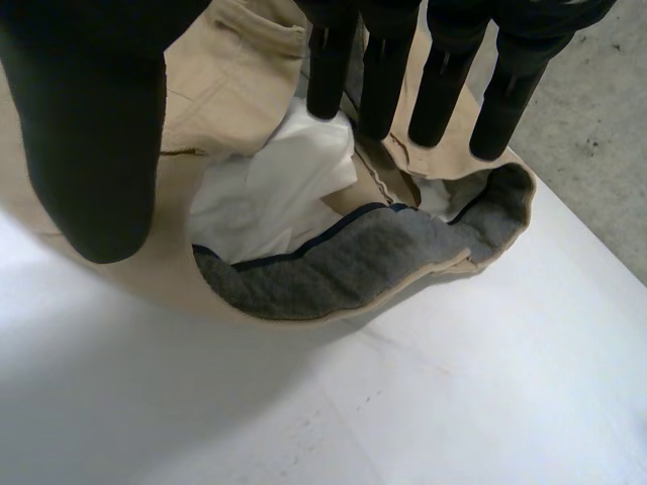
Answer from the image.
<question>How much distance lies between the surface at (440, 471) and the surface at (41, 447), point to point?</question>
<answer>~5.7 inches</answer>
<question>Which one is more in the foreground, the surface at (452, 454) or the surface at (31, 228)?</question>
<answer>the surface at (31, 228)</answer>
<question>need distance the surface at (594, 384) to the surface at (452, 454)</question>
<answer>~6.2 inches</answer>
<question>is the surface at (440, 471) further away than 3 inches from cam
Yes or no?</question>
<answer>yes</answer>
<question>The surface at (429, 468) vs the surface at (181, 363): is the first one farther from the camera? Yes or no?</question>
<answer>yes</answer>
